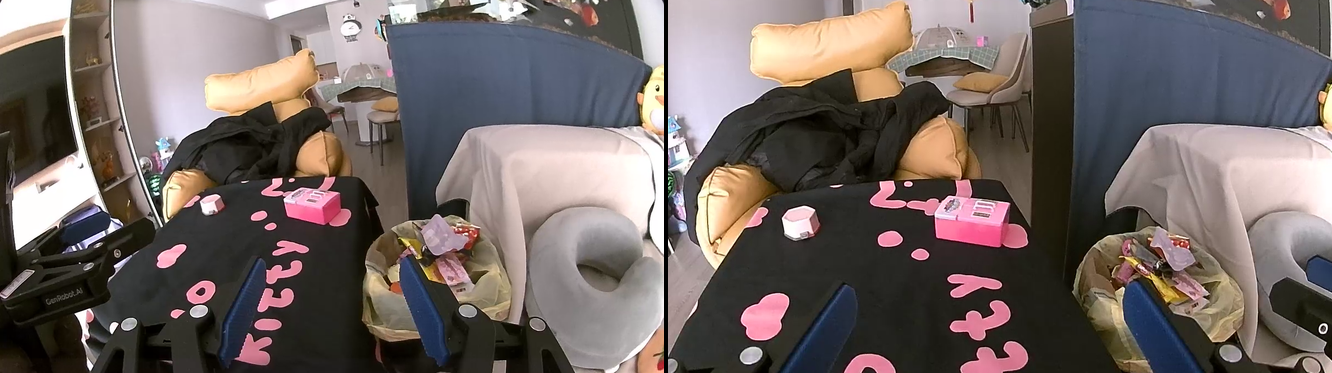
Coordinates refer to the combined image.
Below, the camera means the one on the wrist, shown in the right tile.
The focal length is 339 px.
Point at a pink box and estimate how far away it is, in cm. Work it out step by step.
Pixel: (972, 220)
Opposite edges: (933, 216), (1006, 225)
Span in pixels = √((1006 - 933)² + (225 - 216)²) = 74 px
True span ≈ 11.4 cm
Depth = focal length · true span / span in pixels = 339 · 11.4 / 74 = 52.2 cm
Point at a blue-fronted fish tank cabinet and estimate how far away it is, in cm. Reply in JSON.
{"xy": [1175, 68], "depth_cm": 60.3}
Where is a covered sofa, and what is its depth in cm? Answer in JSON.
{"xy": [1240, 173], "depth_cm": 42.0}
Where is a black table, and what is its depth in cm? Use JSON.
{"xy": [903, 282], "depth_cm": 43.5}
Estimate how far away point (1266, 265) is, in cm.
35.7
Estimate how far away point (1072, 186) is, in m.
0.70
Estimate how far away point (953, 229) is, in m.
0.53
